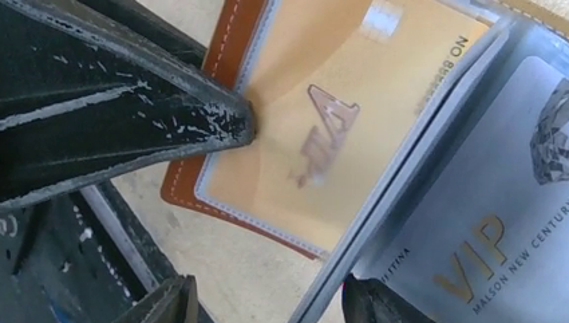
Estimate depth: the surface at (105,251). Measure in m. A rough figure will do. 0.30 m
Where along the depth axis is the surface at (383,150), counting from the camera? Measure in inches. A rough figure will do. 6 in
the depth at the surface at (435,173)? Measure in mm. 155 mm
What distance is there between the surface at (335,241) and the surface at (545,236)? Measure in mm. 64 mm
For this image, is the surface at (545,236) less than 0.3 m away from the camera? yes
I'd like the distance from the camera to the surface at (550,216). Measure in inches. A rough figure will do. 5 in
